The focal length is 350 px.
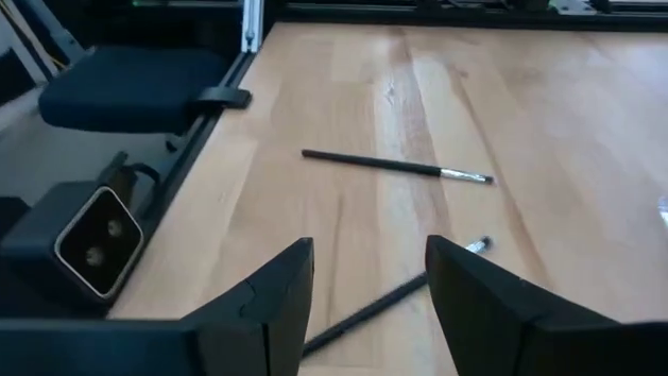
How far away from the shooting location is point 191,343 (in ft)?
0.115

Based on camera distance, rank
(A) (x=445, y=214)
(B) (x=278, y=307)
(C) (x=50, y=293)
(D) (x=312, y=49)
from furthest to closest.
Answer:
(D) (x=312, y=49) > (A) (x=445, y=214) > (C) (x=50, y=293) > (B) (x=278, y=307)

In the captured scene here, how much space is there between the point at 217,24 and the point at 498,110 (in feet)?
1.322

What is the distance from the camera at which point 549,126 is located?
11.78 inches

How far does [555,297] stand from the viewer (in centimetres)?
6.6

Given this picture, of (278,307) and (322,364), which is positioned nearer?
(278,307)

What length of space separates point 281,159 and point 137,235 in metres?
0.112

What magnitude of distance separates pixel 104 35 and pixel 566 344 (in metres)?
1.388

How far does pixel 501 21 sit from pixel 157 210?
0.488 m

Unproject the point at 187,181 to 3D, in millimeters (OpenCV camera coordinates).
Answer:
(-104, -5, 245)

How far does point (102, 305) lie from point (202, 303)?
4.6 cm

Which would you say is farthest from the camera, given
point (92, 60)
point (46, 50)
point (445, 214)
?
point (46, 50)

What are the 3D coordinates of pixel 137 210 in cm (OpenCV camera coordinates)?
(-11.3, 1.3, 19.8)

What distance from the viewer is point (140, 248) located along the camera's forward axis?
0.201 metres

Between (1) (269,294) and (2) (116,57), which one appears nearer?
(1) (269,294)

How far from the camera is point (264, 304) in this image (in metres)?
0.064

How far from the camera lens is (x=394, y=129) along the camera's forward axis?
29.5 cm

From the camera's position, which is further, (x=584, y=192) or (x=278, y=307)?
(x=584, y=192)

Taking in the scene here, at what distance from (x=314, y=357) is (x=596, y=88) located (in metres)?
0.381

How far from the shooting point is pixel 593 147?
278 mm

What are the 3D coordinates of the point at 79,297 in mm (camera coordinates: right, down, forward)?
(-116, 50, 156)

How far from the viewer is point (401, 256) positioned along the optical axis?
0.199 meters

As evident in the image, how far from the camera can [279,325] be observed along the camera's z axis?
2.61 inches
